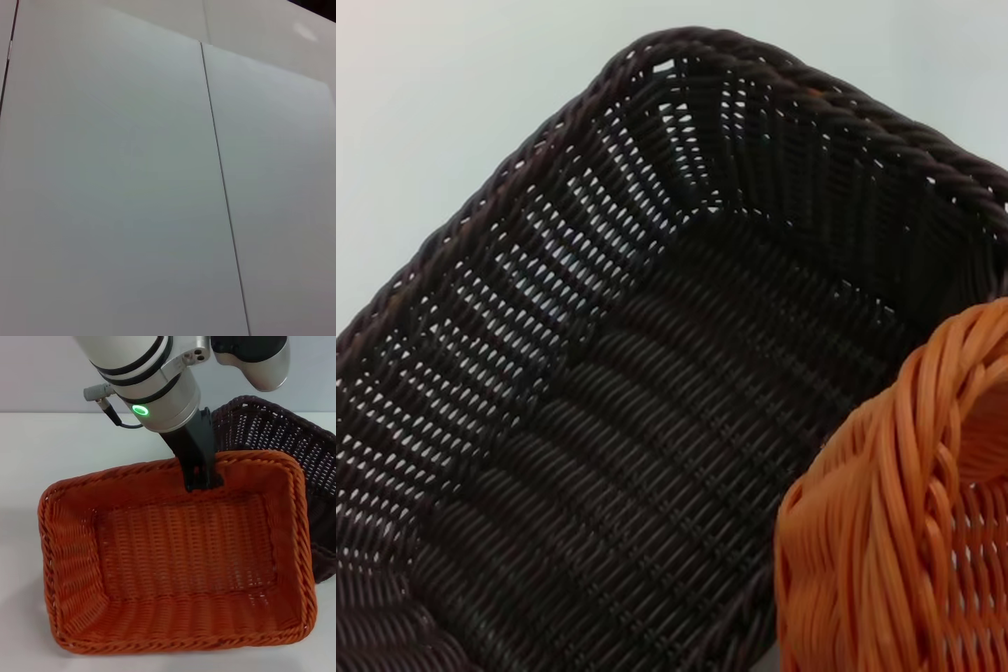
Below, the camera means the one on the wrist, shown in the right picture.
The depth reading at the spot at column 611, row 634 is 37.0 centimeters.
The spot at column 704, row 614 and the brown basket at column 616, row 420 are 9.8 centimeters apart.
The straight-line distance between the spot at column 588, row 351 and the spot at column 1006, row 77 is 23.9 centimeters.
